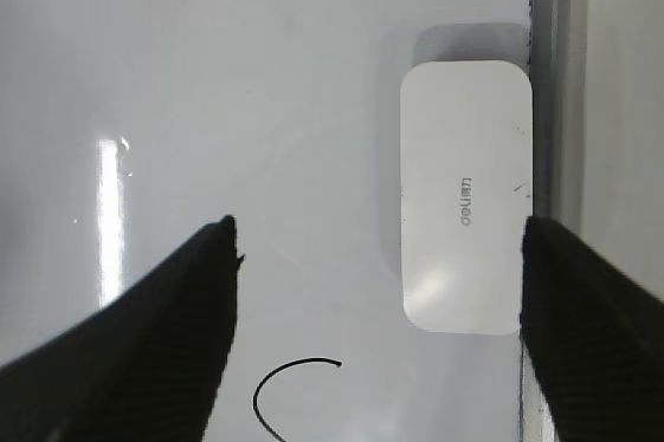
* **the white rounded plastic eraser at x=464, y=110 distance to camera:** 269 mm
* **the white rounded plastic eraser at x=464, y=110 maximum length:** 129 mm
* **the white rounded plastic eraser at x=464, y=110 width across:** 60 mm
